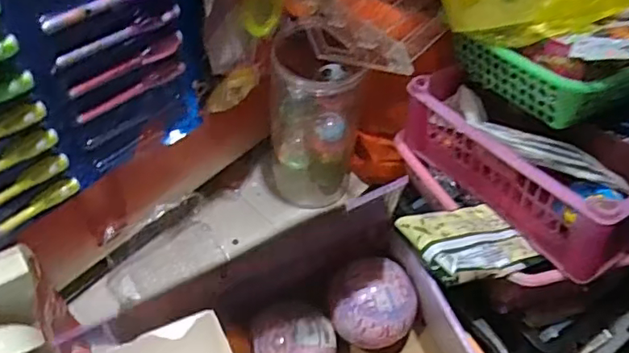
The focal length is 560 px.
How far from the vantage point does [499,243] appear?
605 millimetres

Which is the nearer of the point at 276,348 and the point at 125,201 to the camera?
the point at 276,348

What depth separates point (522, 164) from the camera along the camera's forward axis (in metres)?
0.583

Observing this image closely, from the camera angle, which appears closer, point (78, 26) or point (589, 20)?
point (78, 26)

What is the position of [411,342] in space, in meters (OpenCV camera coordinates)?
(0.109, 0.187, 0.629)

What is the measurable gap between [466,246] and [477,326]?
11.2 cm

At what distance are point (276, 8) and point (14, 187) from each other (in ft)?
1.159

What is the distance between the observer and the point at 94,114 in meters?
0.583

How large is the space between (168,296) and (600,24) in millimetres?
499

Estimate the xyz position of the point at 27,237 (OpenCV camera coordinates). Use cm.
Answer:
(-30.4, 6.4, 59.3)

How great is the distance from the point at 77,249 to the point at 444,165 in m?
0.465

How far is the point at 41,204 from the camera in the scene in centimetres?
59.0

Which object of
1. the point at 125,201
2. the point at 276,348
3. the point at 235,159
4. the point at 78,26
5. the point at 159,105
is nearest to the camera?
the point at 78,26

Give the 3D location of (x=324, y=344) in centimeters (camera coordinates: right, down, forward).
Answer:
(1.0, 17.3, 57.6)

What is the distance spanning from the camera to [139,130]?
655 mm

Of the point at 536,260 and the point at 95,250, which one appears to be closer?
the point at 536,260

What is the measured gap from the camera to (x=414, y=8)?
0.671 meters

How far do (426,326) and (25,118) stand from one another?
1.524 feet

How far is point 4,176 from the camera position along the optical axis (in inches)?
21.48

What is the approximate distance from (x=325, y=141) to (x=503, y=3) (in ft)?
0.945

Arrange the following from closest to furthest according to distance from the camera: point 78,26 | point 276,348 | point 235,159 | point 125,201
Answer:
point 78,26 → point 276,348 → point 125,201 → point 235,159

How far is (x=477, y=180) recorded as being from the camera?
0.670 meters

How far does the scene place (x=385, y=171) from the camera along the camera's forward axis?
2.831ft
